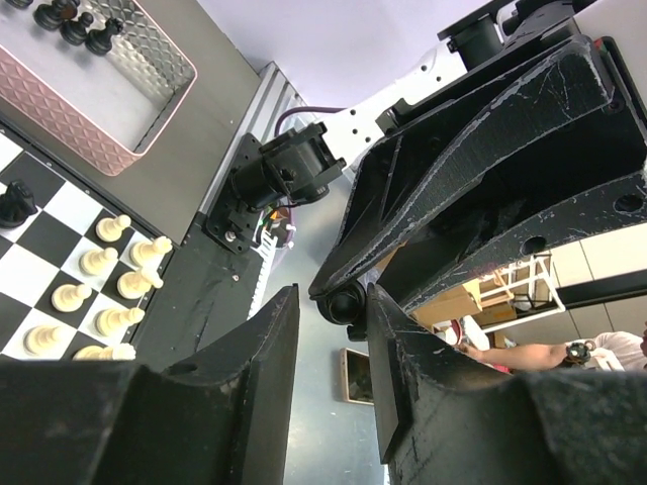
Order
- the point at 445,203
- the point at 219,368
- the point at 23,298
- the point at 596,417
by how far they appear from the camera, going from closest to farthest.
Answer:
the point at 596,417 < the point at 219,368 < the point at 445,203 < the point at 23,298

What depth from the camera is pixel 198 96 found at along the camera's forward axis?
537mm

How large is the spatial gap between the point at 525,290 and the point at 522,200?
3780 millimetres

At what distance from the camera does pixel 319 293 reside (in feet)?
0.505

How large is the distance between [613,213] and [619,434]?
0.444 feet

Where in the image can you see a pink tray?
(92,122)

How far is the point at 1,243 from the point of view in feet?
0.929

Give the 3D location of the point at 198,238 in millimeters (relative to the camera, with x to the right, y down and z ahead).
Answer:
(-152, -5, 462)

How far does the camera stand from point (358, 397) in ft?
2.002

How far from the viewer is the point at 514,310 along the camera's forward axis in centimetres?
354.1

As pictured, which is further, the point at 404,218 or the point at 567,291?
the point at 567,291

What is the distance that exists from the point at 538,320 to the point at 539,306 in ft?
1.071

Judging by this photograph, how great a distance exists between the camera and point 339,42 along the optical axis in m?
0.689

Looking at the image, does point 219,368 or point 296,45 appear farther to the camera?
point 296,45

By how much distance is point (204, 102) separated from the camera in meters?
0.544

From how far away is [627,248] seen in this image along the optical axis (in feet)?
11.120

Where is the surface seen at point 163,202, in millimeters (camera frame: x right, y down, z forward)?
(-184, -45, 438)

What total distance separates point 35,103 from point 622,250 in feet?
13.685
